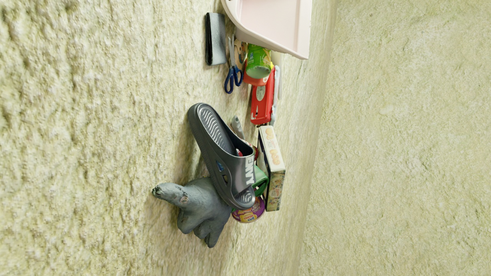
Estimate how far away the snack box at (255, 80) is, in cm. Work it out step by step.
Edges: (243, 78), (274, 68)
True size ≈ 9.8 cm
Size in pixels = sqrt((274 - 243)^2 + (78 - 68)^2) = 33 px
Focal length ≈ 350 px
Distance from the camera = focal length * true size / size in pixels = 350 * 9.8 / 33 = 103.9 cm
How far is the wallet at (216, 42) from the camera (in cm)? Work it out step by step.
Edges: (214, 12), (216, 65)
True size ≈ 12.6 cm
Size in pixels = sqrt((216 - 214)^2 + (65 - 12)^2) = 53 px
Distance from the camera = focal length * true size / size in pixels = 350 * 12.6 / 53 = 83.2 cm
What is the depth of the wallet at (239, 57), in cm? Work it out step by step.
Edges: (236, 38), (242, 72)
True size ≈ 9.6 cm
Size in pixels = sqrt((242 - 236)^2 + (72 - 38)^2) = 35 px
Distance from the camera = focal length * true size / size in pixels = 350 * 9.6 / 35 = 96.0 cm
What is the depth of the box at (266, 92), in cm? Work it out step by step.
Edges: (275, 65), (269, 124)
True size ≈ 19.3 cm
Size in pixels = sqrt((275 - 269)^2 + (124 - 65)^2) = 59 px
Distance from the camera = focal length * true size / size in pixels = 350 * 19.3 / 59 = 114.5 cm
